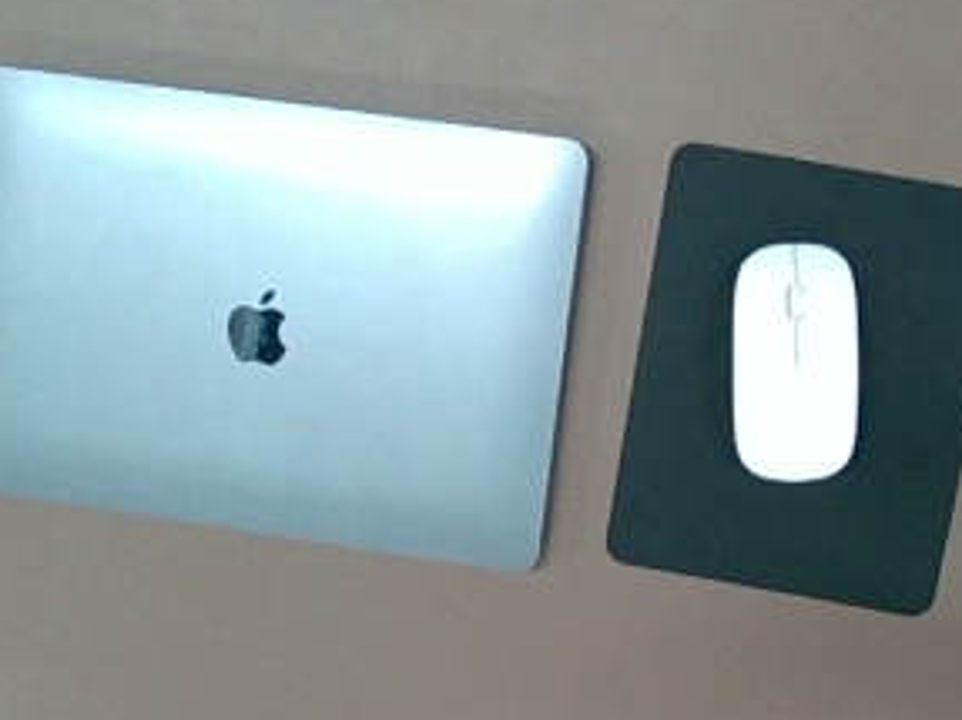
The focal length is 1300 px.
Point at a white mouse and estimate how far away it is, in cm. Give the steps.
Position in the image: (792, 313)
Endpoints: (796, 246), (796, 480)
Span in pixels = 480 - 246 = 234 px
Real span ≈ 11.0 cm
Distance = focal length · real span / span in pixels = 1300 · 11.0 / 234 = 61.1 cm
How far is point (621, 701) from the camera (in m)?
0.661
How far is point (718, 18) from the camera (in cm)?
60.9
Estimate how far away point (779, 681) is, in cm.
65.5
